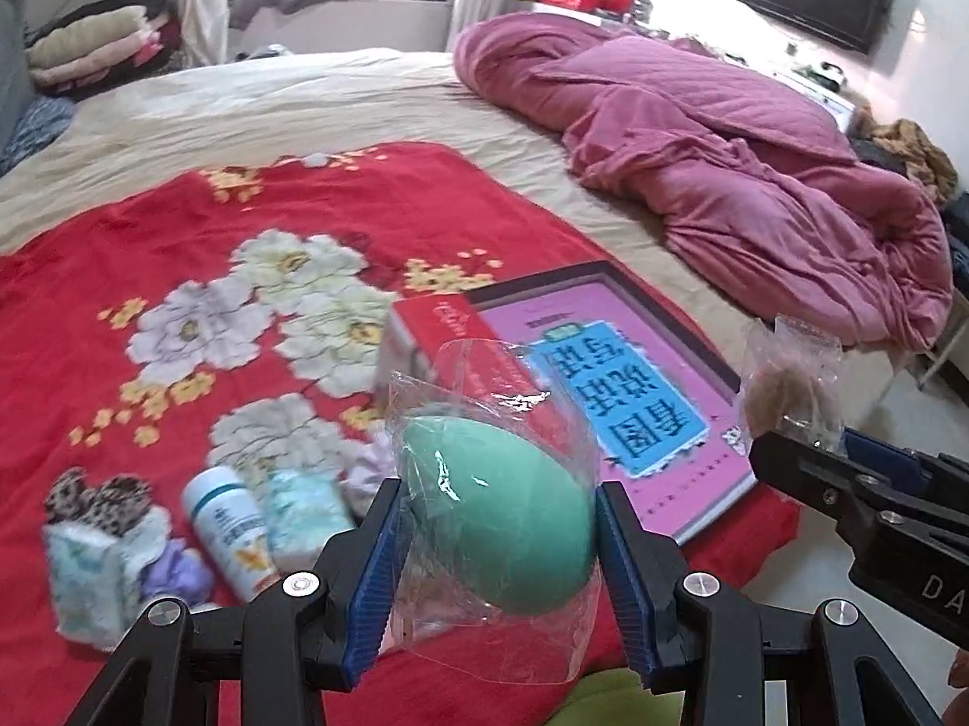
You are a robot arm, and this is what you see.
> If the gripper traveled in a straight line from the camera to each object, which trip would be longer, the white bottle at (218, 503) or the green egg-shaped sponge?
the white bottle
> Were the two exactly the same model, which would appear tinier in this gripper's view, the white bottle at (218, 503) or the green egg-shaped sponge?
the white bottle
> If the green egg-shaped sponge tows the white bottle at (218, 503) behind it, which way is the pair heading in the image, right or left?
right
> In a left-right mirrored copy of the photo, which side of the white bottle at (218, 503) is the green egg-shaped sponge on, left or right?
left
